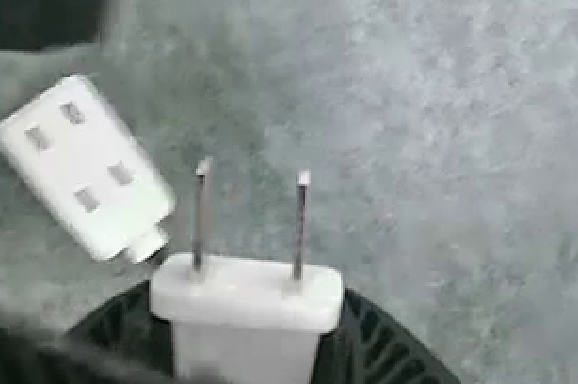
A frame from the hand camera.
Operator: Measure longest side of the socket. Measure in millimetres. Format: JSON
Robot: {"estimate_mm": 60}
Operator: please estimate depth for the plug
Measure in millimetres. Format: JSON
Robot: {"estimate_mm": 128}
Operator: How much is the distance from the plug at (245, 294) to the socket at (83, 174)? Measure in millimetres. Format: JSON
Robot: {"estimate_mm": 136}
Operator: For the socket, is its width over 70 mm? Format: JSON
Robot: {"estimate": false}
